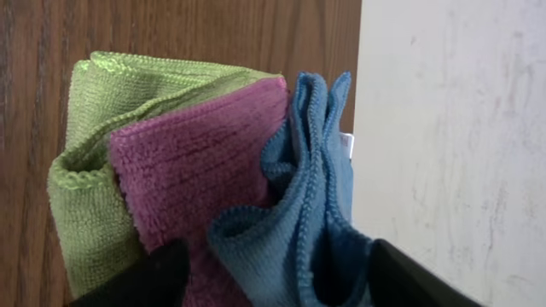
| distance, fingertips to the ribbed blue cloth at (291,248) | 0.7 cm. |
